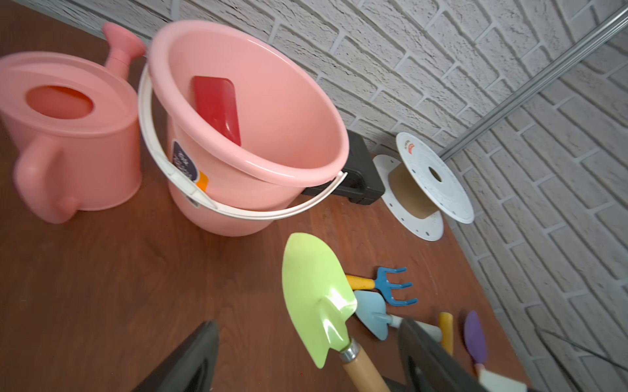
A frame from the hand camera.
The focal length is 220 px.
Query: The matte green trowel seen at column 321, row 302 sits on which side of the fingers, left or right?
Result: right
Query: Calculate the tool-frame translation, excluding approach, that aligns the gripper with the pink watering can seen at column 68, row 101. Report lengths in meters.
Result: left by 0.218m and up by 0.075m
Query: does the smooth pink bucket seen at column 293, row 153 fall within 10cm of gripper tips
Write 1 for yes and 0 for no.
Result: 0
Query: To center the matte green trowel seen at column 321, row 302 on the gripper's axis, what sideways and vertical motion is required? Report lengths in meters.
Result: right by 0.011m and down by 0.077m
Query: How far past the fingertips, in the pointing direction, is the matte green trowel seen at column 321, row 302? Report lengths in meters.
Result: 0.076m
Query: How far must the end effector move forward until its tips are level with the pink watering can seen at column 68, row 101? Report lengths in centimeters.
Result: 15.4cm
